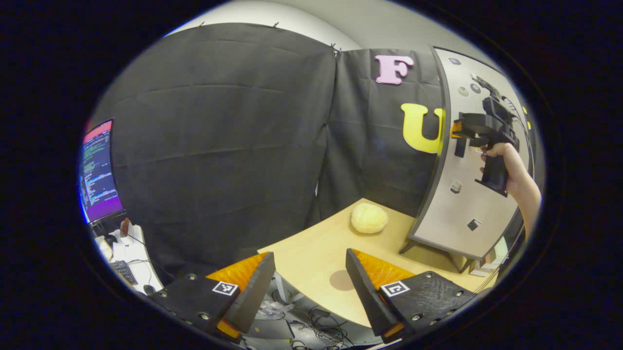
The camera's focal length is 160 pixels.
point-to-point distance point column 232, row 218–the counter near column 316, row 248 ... 23.3 in.
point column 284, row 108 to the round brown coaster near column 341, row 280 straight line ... 40.4 in.
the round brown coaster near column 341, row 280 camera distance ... 16.1 in.
